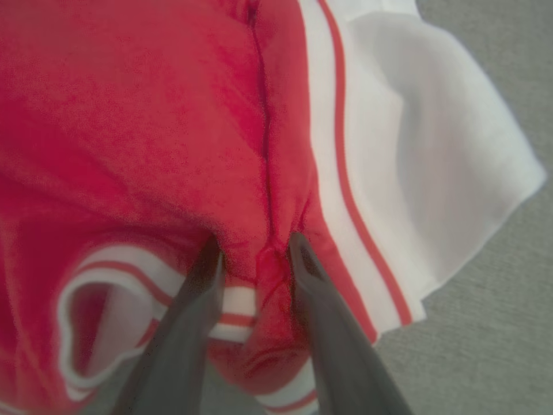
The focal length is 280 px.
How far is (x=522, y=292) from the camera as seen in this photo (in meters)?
0.119

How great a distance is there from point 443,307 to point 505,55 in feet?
0.436

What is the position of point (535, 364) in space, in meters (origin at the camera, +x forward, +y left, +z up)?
(0.115, -0.108, -0.065)

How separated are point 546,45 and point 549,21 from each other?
0.074ft

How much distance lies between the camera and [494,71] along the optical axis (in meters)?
0.143

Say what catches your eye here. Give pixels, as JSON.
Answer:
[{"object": "garment", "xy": [124, 144]}]

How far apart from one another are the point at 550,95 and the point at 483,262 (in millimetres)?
103

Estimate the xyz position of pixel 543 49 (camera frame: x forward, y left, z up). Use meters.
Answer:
(0.157, -0.146, 0.086)

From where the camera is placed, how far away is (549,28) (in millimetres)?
164

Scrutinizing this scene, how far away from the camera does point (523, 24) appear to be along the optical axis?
159 mm

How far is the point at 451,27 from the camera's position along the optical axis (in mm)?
144

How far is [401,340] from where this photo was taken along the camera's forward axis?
0.105 m

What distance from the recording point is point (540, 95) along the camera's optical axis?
0.147 meters

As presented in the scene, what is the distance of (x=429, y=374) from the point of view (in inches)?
4.14
